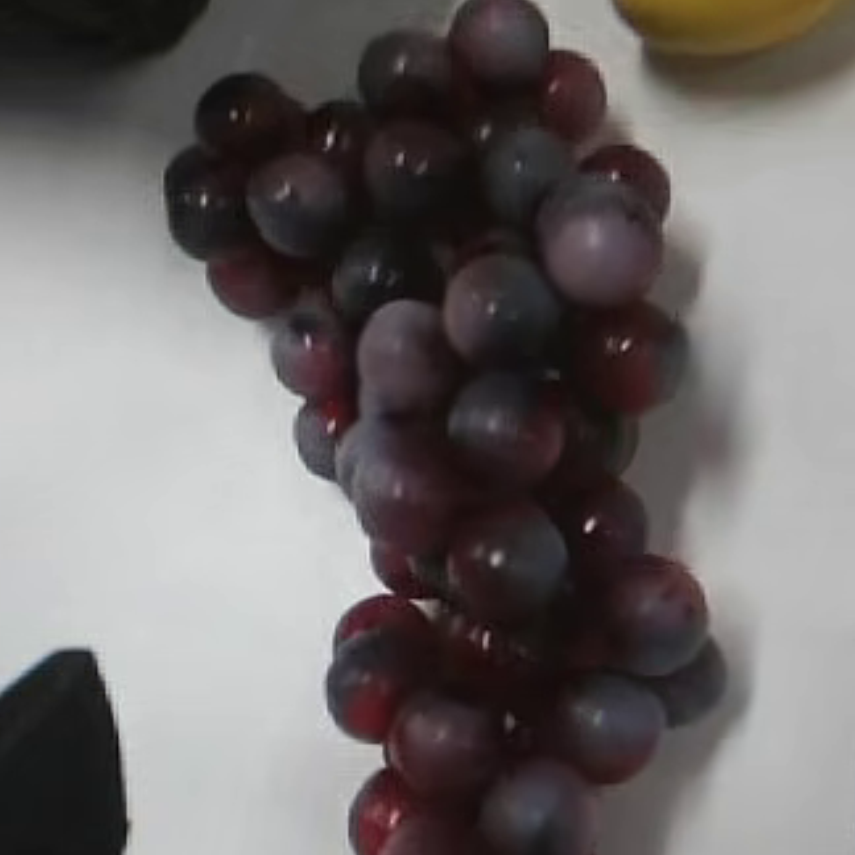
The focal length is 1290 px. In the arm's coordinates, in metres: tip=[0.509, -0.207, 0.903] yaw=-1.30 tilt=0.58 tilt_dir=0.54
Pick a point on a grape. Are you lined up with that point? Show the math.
Grape: at (481, 558)
Spot straight below the gripper: (584, 708)
Gap right in the image ≈ -0.013 m
Gap up in the image ≈ 0.022 m
Image right, in the arm's axes = (cos(yaw), sin(yaw)) = (cos(-1.30), sin(-1.30)) = (0.267, -0.964)
Image up, in the arm's axes = (-sin(yaw), cos(yaw)) = (0.964, 0.267)
Move = gap right · image right + gap up · image up = -0.013 · (0.267, -0.964) + 0.022 · (0.964, 0.267) = (0.018, 0.018) m
Goal = tip + move = (0.509, -0.207) + (0.018, 0.018) = (0.527, -0.189) m
Length of the move = √(0.018² + 0.018²) = 0.025 m
Lined up (within 0.02 m)? 0.025 ≥ 0.02, so no
